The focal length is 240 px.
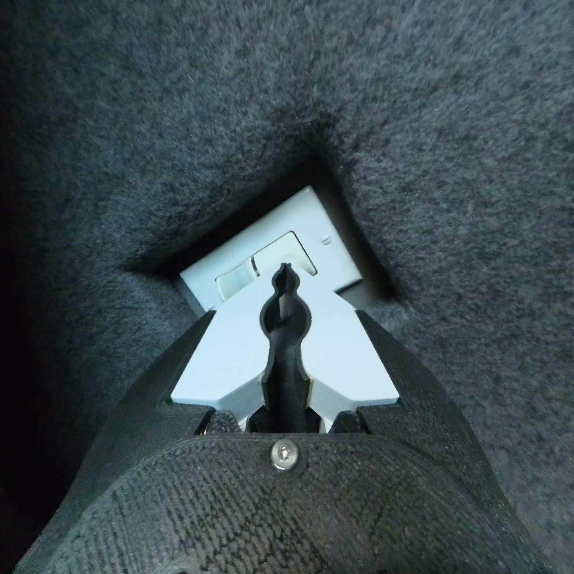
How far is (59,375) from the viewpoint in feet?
0.60

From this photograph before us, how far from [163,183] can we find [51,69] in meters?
0.08

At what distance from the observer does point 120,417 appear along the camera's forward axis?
0.06 m

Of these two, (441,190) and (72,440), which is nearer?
(441,190)

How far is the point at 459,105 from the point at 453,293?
80 millimetres

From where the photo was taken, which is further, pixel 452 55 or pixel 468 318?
pixel 468 318

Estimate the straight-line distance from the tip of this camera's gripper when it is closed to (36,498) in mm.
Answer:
356

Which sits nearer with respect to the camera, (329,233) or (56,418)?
(329,233)

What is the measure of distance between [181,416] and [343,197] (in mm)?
121

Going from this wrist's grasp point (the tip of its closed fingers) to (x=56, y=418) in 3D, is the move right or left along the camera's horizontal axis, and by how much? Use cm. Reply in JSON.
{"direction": "left", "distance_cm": 19.1}

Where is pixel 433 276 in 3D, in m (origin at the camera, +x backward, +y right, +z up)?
(-0.118, 0.071, 0.005)

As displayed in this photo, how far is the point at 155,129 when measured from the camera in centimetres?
12.3

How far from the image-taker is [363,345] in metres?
0.08

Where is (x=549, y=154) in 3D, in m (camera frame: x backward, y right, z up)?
(-0.097, 0.105, 0.053)

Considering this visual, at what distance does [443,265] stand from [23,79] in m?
0.23

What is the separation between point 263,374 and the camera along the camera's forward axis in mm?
71

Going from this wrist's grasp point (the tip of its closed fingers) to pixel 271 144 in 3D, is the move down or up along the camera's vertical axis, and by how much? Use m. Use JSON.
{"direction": "up", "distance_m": 0.056}

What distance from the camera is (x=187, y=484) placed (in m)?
0.05

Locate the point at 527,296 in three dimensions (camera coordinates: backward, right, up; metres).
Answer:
(-0.111, 0.111, -0.004)

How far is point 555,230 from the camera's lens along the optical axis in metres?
0.10

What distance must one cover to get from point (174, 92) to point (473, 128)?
0.14m

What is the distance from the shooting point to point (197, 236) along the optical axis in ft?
0.49

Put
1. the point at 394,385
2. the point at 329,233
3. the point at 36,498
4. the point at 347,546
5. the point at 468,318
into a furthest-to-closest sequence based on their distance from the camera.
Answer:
the point at 36,498, the point at 329,233, the point at 468,318, the point at 394,385, the point at 347,546

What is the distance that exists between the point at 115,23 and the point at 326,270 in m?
0.16

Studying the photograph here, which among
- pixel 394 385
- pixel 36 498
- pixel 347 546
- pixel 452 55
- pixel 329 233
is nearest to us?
pixel 347 546

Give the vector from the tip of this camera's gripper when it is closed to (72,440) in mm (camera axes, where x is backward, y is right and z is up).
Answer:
(-52, -183, -145)

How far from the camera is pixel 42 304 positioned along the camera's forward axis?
0.17 meters
